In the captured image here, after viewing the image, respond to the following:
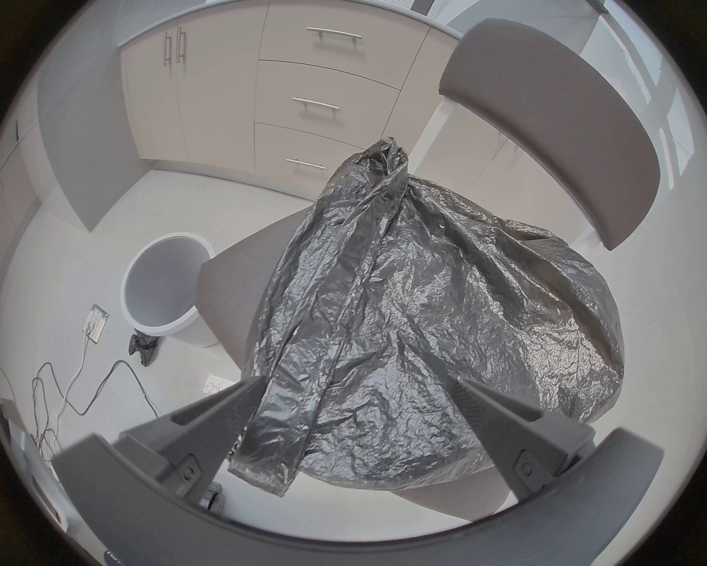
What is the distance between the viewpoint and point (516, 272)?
0.469 ft

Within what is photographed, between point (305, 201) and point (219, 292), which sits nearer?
point (219, 292)

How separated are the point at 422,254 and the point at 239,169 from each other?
88.2 centimetres

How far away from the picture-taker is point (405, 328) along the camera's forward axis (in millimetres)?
133

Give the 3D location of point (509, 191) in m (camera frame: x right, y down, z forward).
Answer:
(0.592, -0.350, 0.559)

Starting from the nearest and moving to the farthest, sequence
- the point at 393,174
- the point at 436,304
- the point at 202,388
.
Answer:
the point at 436,304, the point at 393,174, the point at 202,388

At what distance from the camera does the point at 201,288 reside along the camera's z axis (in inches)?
4.94

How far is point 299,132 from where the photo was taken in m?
0.539

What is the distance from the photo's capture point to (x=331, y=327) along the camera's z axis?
0.380 ft

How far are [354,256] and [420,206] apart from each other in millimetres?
119

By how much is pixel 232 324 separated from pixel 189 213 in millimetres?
865

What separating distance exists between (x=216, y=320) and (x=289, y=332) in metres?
0.059

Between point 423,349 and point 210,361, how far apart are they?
567mm

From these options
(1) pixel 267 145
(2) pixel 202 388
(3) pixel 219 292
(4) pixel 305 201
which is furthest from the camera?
(4) pixel 305 201

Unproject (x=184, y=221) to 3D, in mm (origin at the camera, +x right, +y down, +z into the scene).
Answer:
(-698, -255, 605)

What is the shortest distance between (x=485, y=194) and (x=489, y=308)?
27.38 inches

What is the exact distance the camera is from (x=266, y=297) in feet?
0.399

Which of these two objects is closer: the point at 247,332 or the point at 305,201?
the point at 247,332

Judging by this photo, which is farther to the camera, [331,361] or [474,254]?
[474,254]

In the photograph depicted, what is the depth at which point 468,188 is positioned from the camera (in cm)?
60.3

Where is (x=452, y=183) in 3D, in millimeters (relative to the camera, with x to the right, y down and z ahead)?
(362, -366, 609)

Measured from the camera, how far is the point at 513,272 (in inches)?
5.64

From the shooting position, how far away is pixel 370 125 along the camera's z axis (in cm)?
49.7
